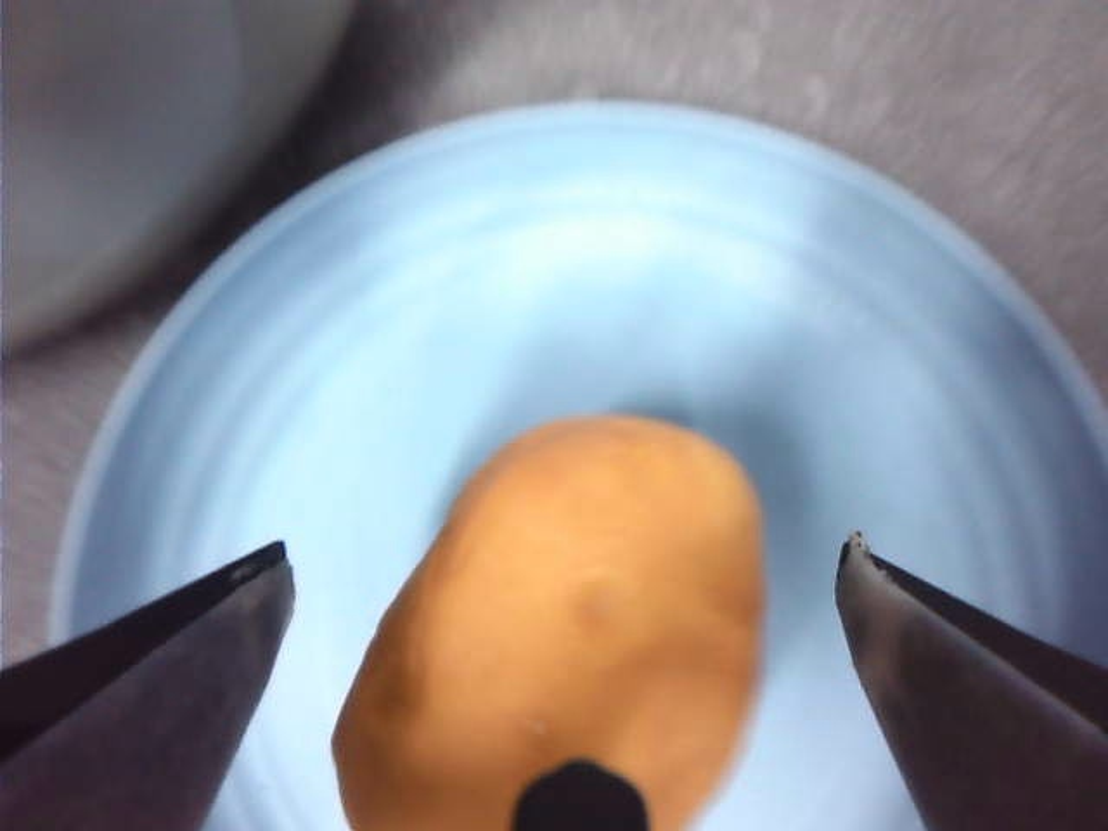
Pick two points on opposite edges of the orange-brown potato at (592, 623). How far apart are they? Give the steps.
Physical size ≈ 5.8 cm
Edge pixels: (381, 623), (760, 623)
Apparent size = 760 - 381 = 379 px
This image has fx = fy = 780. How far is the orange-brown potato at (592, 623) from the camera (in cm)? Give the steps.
Depth = focal length × physical size / apparent size = 780 × 5.8 / 379 = 11.9 cm
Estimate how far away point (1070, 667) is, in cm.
8.4
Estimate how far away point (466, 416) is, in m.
0.17
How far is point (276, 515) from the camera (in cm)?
17.2
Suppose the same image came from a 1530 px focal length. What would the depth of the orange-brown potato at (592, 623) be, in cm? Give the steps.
Depth = focal length × physical size / apparent size = 1530 × 5.8 / 379 = 23.4 cm
